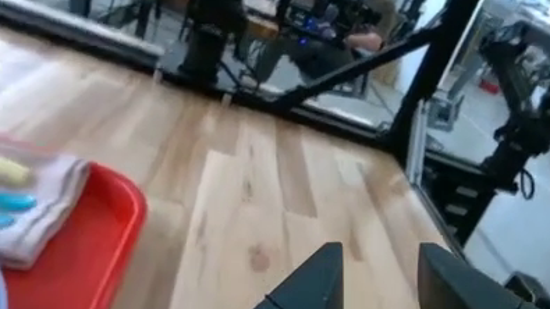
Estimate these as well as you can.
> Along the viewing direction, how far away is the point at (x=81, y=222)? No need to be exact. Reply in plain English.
The point at (x=81, y=222) sits 377 millimetres from the camera.
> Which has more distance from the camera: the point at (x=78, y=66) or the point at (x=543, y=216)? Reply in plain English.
For the point at (x=543, y=216) versus the point at (x=78, y=66), the deeper object is the point at (x=543, y=216).
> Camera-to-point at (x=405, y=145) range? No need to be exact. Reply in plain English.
From where the picture was taken, the point at (x=405, y=145) is about 798 millimetres away.
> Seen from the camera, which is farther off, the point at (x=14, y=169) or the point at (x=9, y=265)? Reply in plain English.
Out of the point at (x=14, y=169) and the point at (x=9, y=265), the one further from the camera is the point at (x=14, y=169).
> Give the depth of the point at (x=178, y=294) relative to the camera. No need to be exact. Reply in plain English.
From the lens, the point at (x=178, y=294) is about 338 millimetres away.
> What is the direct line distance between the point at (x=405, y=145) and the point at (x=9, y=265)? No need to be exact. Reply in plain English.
The point at (x=405, y=145) and the point at (x=9, y=265) sit about 641 millimetres from each other.
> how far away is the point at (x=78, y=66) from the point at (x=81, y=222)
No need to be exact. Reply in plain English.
Between the point at (x=81, y=222) and the point at (x=78, y=66), the distance is 378 millimetres.
